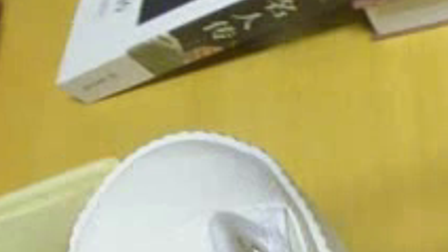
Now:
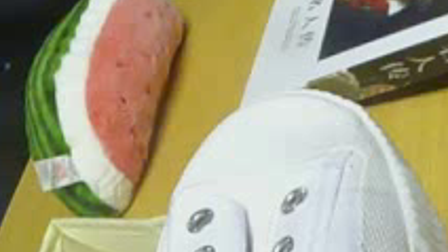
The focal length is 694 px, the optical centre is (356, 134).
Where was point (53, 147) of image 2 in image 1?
out of view
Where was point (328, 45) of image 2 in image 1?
[147, 8]
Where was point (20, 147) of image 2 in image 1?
out of view
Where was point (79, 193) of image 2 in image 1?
out of view
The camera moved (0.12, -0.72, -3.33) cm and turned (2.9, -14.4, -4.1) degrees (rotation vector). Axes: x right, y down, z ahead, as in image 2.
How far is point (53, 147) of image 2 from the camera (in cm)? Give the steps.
Same point in image 1: out of view, so can't triangulate
Depth ≈ 63.9 cm
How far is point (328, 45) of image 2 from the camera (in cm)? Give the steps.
Same point in image 1: (147, 8)
Lens distortion: too large to triangulate
Depth ≈ 56.7 cm
